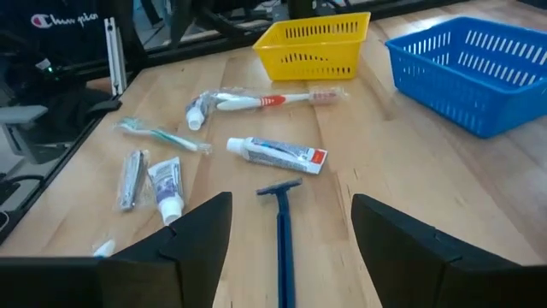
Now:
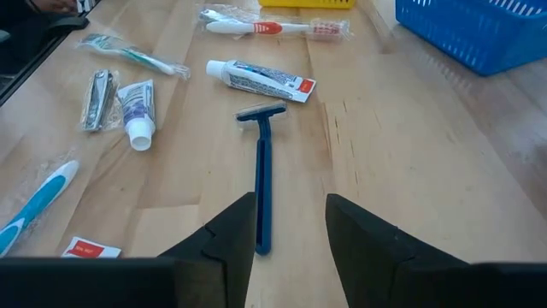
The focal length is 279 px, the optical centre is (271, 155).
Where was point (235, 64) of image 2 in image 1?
[252, 141]
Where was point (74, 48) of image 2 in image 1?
[110, 129]
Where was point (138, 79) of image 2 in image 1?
[165, 156]
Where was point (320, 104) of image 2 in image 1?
[333, 174]
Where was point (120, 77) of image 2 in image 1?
[150, 155]
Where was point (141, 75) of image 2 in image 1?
[168, 152]
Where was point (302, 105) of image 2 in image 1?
[316, 176]
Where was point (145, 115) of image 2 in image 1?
[176, 194]
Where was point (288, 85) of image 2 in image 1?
[301, 157]
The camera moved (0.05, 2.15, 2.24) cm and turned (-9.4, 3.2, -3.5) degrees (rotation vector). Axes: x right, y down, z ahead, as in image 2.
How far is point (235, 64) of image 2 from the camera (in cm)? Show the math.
In image 1: (252, 141)
Lens distortion: small
With the camera's turn undone = (252, 141) rotated by (9.4, -3.2, 3.5) degrees = (238, 92)
Disparity in y = 92 - 64 = 28 px
Pixels from centre = 92 - 155 = -63 px
Depth = (focal length * move down - pixels from centre * move ahead) / disparity = (279 * 2.15 - (-63) * 2.24) / 28 = (599.85 - (-141.12)) / 28 = 740.97 / 28 = 26.5 cm
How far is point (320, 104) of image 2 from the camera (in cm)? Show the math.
In image 1: (333, 174)
Lens distortion: small
With the camera's turn undone = (333, 174) rotated by (9.4, -3.2, 3.5) degrees = (317, 131)
Disparity in y = 131 - 104 = 27 px
Pixels from centre = 131 - 155 = -24 px
Depth = (focal length * move down - pixels from centre * move ahead) / disparity = (279 * 2.15 - (-24) * 2.24) / 27 = (599.85 - (-53.76)) / 27 = 653.61 / 27 = 24.2 cm
